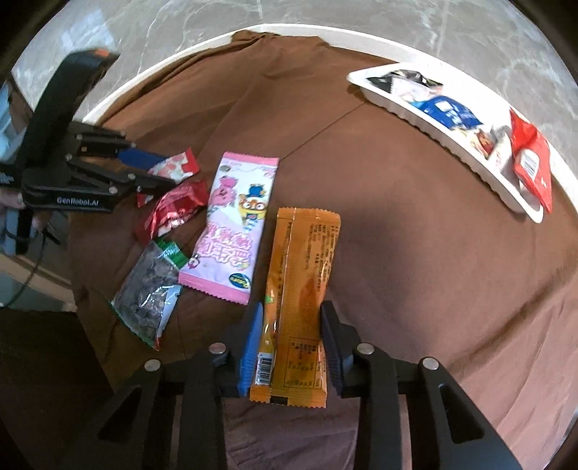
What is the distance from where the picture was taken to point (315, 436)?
9.6 cm

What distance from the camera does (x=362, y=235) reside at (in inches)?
5.71

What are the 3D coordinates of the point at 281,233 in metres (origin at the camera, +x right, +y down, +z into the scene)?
(-0.005, -0.010, 0.136)

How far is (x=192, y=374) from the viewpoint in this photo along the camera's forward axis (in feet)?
0.197

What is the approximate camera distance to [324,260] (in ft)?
0.414

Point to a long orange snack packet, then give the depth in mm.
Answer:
(303,260), 127 mm

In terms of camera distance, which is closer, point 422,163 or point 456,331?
point 456,331

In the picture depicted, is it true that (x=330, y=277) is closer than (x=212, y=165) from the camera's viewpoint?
Yes

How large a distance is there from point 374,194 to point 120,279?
219 millimetres

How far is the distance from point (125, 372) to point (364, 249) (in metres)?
0.203

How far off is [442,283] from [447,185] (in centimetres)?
9.6

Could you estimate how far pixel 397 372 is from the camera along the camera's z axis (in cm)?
6.6

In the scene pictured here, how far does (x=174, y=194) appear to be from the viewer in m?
0.154

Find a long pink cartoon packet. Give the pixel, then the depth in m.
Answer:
(235, 224), 0.145 m

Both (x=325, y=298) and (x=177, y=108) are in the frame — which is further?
(x=177, y=108)

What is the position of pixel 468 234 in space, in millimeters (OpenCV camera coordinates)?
(147, -12, 138)

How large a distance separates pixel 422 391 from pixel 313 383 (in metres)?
0.063

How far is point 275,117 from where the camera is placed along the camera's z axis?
205 mm

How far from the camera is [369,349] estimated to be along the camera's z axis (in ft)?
0.243
